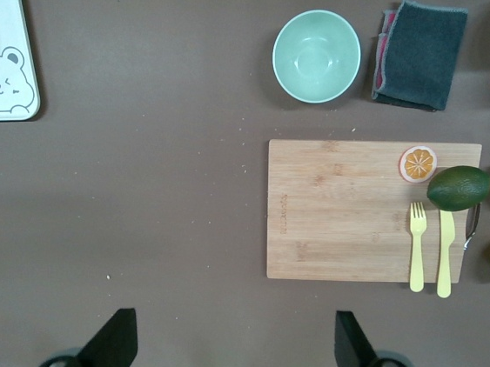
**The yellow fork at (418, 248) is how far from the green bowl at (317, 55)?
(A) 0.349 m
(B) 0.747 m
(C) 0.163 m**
A

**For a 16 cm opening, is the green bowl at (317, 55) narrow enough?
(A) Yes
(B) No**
A

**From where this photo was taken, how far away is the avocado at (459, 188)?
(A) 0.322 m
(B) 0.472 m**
B

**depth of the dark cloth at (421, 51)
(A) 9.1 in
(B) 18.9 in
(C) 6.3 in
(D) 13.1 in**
B

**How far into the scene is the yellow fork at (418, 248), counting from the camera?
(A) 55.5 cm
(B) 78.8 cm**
A

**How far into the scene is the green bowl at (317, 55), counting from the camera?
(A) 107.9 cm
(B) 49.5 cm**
B

